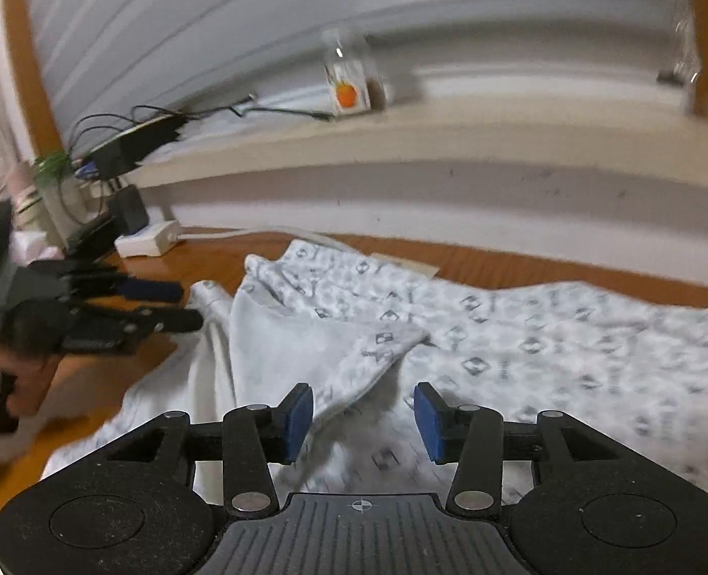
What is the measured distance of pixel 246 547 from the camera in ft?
0.147

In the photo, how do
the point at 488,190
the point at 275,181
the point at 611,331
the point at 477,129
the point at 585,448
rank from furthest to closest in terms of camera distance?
the point at 275,181
the point at 488,190
the point at 477,129
the point at 611,331
the point at 585,448

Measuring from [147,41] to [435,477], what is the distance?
0.682 meters

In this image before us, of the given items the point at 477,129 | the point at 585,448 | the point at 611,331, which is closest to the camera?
the point at 585,448

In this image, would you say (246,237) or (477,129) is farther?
(246,237)

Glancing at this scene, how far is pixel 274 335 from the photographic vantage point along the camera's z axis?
232mm

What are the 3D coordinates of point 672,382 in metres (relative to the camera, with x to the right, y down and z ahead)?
(0.154, 0.044, 0.131)

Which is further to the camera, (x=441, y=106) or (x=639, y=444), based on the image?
(x=441, y=106)

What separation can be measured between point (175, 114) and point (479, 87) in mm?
442

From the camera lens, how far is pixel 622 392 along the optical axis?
0.139 meters

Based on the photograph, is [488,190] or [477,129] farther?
[488,190]

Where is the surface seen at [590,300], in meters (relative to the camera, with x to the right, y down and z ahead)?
(0.140, 0.007, 0.194)

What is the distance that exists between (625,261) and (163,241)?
512mm

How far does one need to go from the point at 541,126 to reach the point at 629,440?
0.577 feet

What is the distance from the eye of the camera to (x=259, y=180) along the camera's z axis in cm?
40.1

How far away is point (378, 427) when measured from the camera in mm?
165

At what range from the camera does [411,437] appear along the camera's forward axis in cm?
15.6

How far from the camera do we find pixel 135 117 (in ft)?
1.822

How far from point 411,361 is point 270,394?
0.076 metres

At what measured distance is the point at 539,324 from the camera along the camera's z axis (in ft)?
0.631

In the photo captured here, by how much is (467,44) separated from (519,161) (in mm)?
165

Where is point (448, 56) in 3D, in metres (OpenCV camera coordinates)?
(0.087, -0.219, 0.303)

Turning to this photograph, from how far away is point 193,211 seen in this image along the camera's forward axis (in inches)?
19.76
